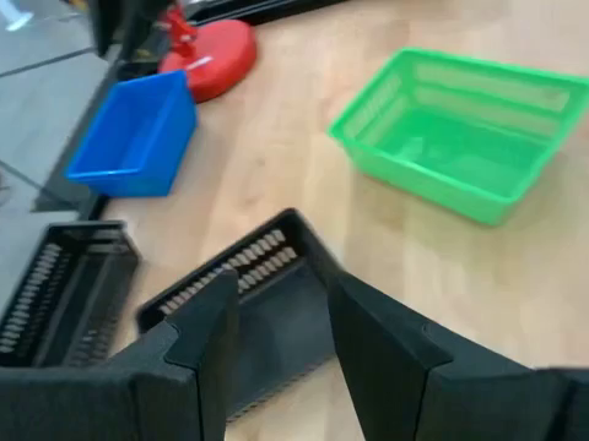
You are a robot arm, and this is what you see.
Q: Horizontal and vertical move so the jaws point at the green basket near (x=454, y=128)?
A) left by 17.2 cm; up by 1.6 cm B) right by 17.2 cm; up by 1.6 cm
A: B
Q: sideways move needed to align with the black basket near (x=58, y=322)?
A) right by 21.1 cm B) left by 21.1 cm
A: B
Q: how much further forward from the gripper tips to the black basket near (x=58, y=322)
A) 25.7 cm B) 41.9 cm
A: A
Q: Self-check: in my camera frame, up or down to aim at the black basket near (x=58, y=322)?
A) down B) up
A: A
